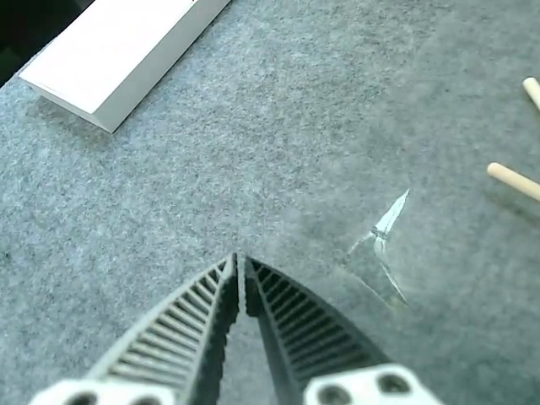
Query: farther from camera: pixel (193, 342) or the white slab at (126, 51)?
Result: The white slab at (126, 51)
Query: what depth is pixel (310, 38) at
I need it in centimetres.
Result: ~25.7 centimetres
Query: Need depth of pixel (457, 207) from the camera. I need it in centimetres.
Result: ~17.7 centimetres
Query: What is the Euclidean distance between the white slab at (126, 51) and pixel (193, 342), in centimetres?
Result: ~23.9 centimetres
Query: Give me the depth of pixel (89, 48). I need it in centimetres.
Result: ~28.0 centimetres
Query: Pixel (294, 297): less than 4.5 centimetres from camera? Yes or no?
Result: No
